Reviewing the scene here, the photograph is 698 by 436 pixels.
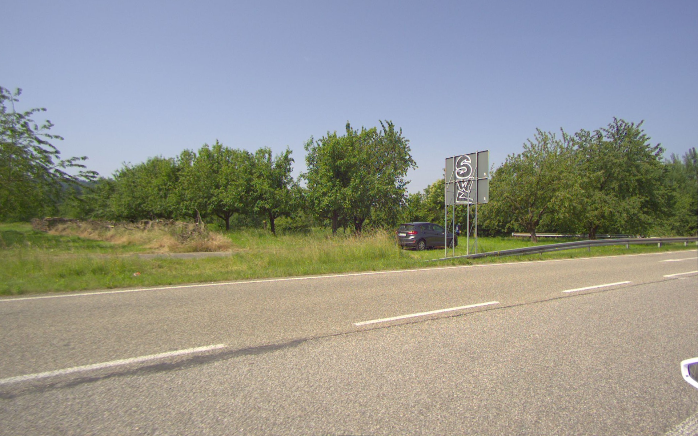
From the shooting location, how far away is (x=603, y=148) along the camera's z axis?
2934 centimetres

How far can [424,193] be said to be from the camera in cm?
6648

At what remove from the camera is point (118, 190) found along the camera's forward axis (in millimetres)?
38833

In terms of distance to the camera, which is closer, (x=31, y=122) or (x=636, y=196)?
(x=31, y=122)

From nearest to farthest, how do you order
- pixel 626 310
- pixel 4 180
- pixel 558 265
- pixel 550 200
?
pixel 626 310 → pixel 558 265 → pixel 4 180 → pixel 550 200

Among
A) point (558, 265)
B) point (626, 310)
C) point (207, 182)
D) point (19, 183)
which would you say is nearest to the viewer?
point (626, 310)

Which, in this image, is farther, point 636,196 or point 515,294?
point 636,196

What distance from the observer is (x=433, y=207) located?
66.6 meters

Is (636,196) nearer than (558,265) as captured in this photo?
No

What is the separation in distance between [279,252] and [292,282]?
360 centimetres

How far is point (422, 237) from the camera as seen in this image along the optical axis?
18657 mm

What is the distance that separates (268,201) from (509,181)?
18179mm

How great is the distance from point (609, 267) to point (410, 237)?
8762 millimetres

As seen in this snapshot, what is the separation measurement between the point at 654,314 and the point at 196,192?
27838mm

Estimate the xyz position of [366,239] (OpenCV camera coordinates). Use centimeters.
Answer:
(59, 70, 1405)

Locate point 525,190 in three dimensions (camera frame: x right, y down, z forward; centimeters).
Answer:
(1306, -219, 2694)

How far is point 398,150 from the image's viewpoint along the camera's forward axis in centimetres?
2820

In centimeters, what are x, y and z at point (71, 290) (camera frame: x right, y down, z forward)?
(-529, 127, 676)

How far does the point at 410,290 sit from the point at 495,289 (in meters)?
1.83

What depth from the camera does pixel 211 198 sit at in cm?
2638

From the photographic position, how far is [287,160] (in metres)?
25.6

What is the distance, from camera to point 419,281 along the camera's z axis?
8.45 metres

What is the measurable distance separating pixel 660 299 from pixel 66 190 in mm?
20463
